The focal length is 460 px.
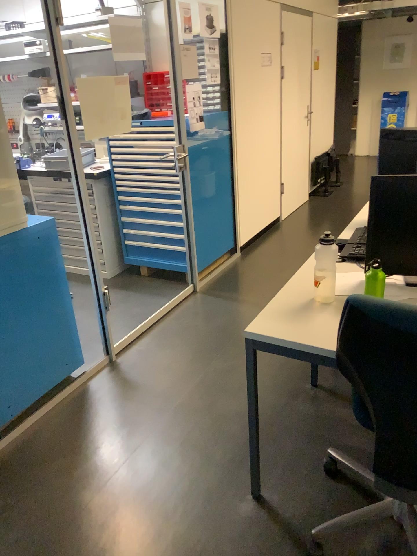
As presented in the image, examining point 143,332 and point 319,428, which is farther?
point 143,332

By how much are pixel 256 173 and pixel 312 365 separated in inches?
97.5

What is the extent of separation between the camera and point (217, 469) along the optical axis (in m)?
1.90

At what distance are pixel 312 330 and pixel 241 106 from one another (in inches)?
111

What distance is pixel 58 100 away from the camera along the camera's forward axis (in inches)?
83.8

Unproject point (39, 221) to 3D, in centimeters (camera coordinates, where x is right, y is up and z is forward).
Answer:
(-82, 24, 223)

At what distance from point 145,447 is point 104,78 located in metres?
1.85

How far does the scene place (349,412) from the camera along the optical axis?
2131 mm

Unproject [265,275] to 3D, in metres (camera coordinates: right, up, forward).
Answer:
(0.47, -0.03, 3.74)

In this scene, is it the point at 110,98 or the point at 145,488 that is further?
the point at 110,98

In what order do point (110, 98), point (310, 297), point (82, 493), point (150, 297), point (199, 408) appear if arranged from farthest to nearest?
point (150, 297)
point (110, 98)
point (199, 408)
point (82, 493)
point (310, 297)

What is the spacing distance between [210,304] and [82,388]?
46.1 inches

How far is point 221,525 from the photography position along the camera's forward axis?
166 cm

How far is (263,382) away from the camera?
2381mm

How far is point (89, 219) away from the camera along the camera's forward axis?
3.75 metres

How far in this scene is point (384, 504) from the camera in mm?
1524

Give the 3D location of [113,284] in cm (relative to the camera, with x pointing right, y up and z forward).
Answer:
(-77, -10, 377)

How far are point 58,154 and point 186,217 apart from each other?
50.3 inches

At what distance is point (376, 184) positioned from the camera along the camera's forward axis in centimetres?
171

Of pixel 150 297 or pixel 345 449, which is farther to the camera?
pixel 150 297

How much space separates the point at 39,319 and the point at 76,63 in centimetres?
245

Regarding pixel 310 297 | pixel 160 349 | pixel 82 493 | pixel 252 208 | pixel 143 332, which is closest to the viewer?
pixel 310 297

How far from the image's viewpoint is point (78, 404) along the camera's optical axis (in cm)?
236
